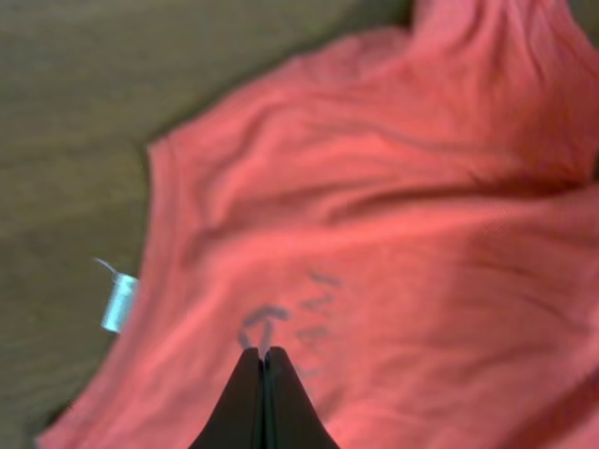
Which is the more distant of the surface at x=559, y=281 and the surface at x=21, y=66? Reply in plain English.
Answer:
The more distant is the surface at x=559, y=281.
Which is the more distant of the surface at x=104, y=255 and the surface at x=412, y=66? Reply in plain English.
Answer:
The more distant is the surface at x=412, y=66.
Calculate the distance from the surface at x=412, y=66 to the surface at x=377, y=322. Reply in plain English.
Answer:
~18.0 cm
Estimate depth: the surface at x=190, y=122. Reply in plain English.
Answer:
Estimated at 24.9 cm.
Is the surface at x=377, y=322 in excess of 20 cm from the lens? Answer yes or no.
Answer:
Yes.
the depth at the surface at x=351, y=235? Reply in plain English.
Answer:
About 26.7 cm from the camera.
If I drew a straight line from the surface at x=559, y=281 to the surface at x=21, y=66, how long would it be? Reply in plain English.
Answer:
That's roughly 39.4 cm.
